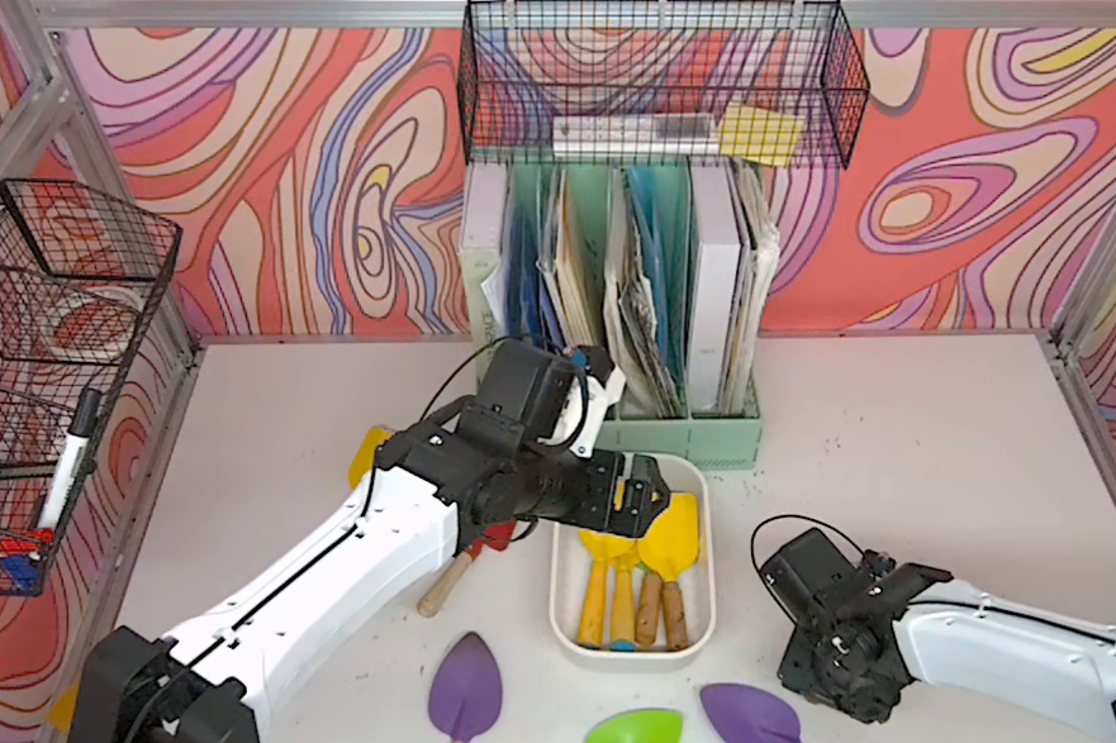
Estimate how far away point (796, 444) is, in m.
1.115
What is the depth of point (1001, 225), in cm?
114.4
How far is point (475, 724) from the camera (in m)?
0.896
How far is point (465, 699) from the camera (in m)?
0.918
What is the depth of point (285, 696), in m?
0.483
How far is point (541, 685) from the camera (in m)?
0.931
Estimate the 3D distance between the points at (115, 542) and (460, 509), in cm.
69.6
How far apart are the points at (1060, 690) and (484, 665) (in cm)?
55.3
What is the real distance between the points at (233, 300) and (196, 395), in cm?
13.5
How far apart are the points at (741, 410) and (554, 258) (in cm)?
32.3
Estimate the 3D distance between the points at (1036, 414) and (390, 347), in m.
0.835
